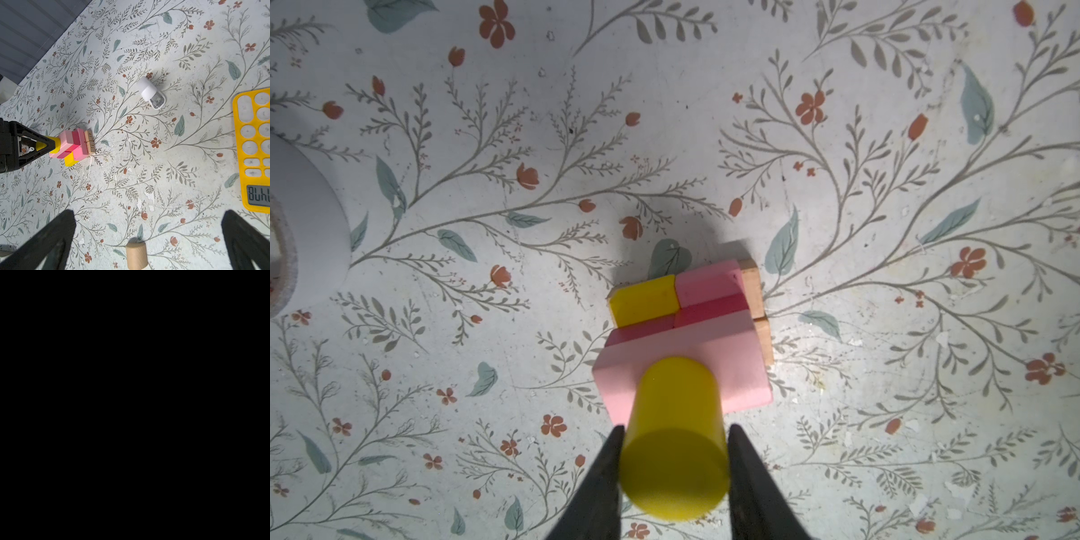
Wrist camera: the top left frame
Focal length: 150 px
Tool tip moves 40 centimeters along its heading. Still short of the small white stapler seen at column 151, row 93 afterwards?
nope
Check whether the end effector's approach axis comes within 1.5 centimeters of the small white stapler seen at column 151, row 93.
nope
